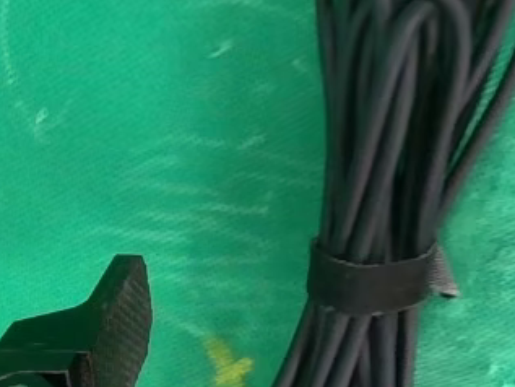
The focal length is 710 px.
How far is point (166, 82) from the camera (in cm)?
16.6
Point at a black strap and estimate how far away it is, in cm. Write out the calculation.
Pixel: (354, 288)
Opposite edges: (307, 278), (434, 281)
Size in pixels = sqrt((434 - 307)^2 + (281 - 278)^2) = 127 px
Physical size ≈ 2.8 cm
Depth = focal length * physical size / size in pixels = 710 * 2.8 / 127 = 15.7 cm
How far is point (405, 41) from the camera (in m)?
0.14
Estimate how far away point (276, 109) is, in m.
0.17
